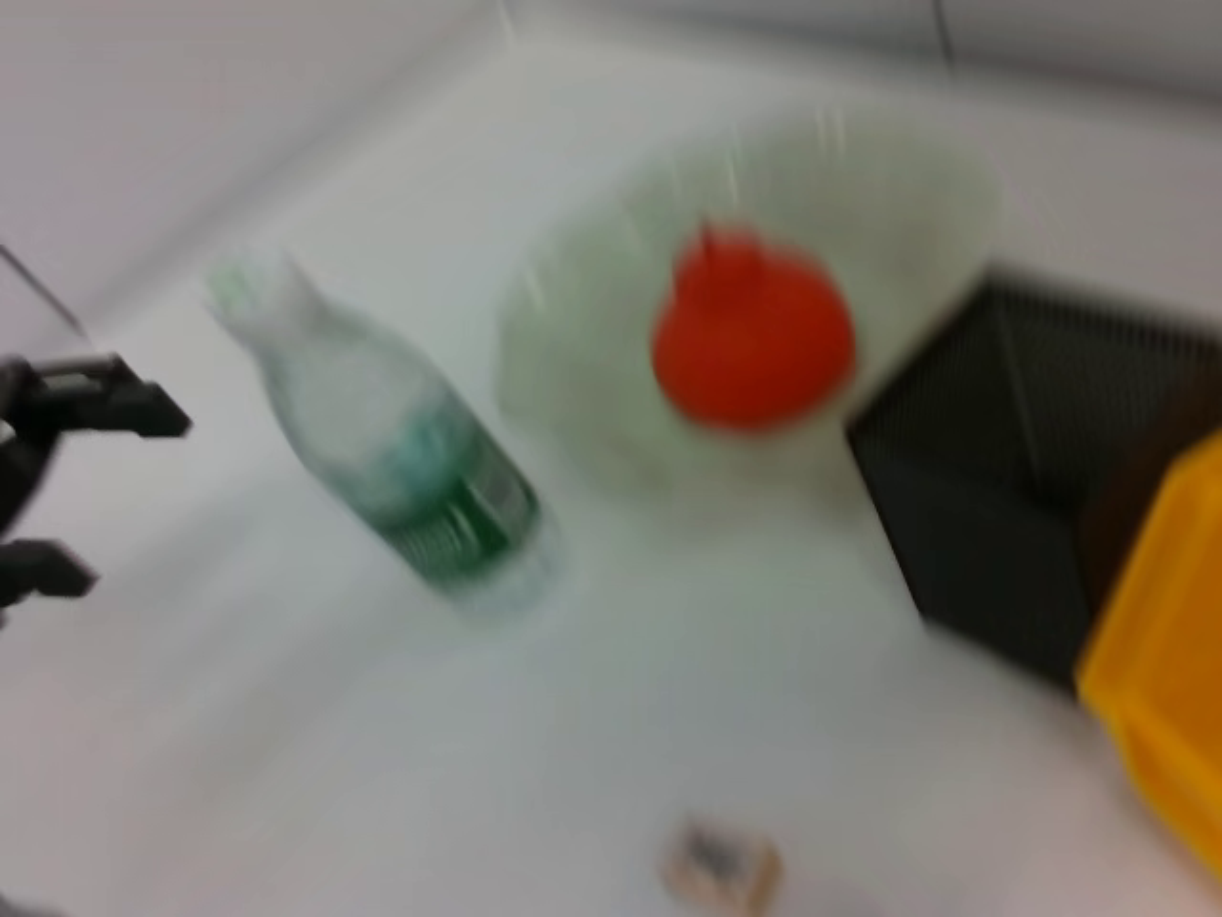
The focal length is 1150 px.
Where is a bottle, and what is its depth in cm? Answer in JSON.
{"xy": [371, 419], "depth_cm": 39.6}
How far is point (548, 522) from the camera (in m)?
0.47
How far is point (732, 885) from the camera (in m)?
0.34
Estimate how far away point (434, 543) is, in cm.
42.8
